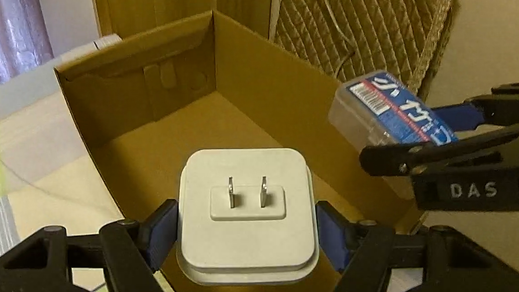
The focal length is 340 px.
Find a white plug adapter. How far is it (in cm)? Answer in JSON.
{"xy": [248, 227], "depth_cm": 12.9}
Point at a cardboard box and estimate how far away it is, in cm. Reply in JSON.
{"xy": [192, 84], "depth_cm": 45.3}
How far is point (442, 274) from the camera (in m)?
0.064
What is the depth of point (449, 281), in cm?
6.0
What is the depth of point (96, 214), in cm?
33.3
